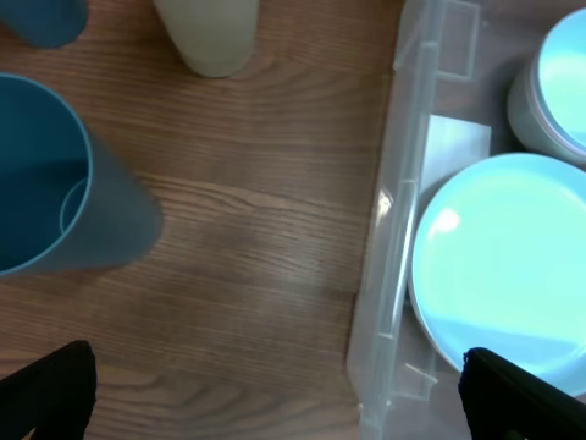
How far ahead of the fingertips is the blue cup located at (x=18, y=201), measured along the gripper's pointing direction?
0.16 m
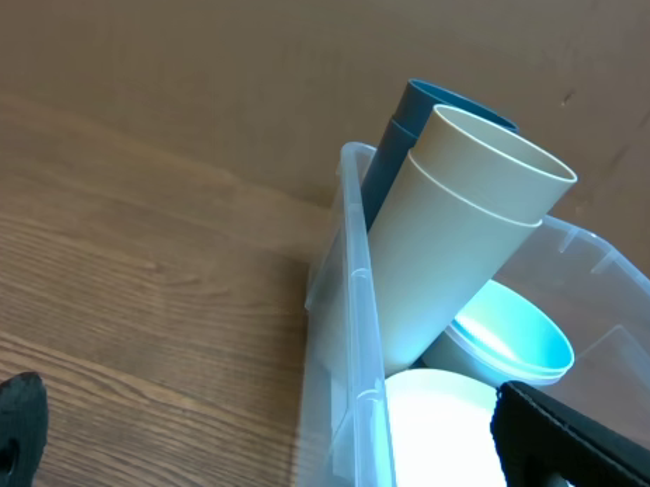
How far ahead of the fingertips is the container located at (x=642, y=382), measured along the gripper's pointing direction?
0.19 m
